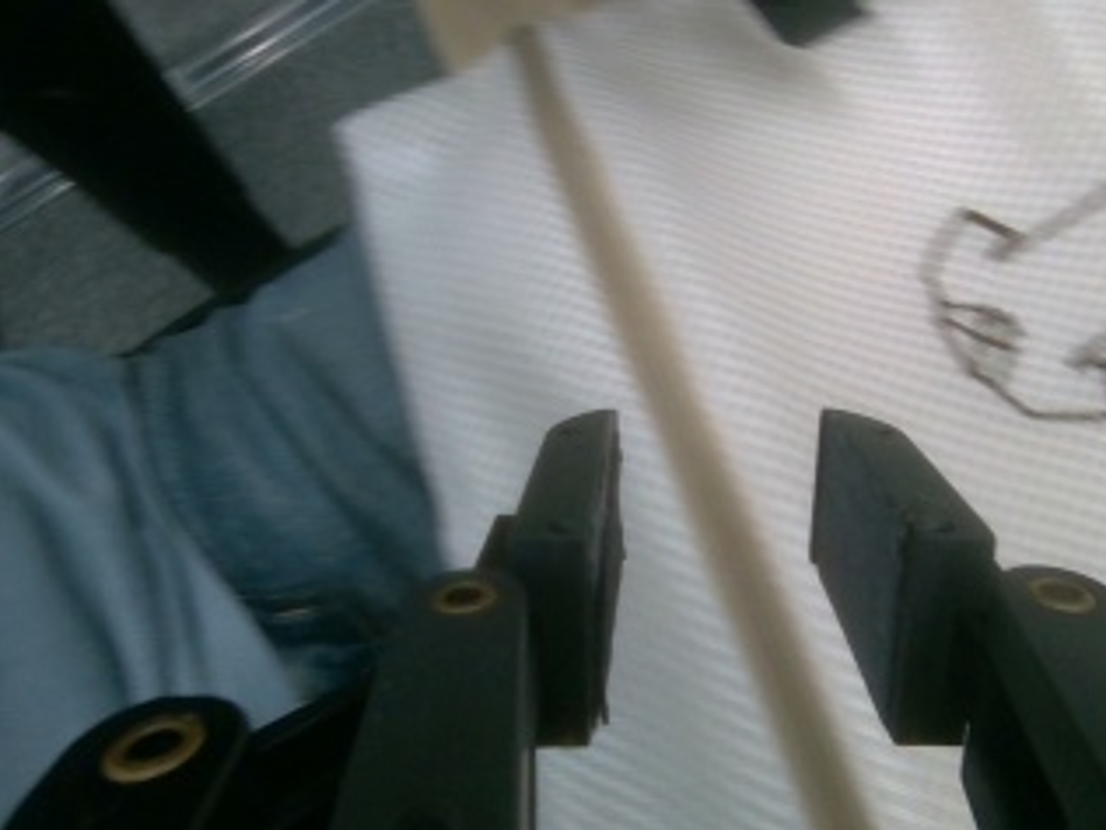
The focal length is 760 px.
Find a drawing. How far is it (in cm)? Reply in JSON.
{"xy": [1065, 299], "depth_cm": 18.0}
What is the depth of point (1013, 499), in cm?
17.5
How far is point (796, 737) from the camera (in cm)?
17.4
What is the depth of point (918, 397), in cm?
18.6
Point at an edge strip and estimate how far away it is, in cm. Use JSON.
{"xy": [680, 436], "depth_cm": 19.6}
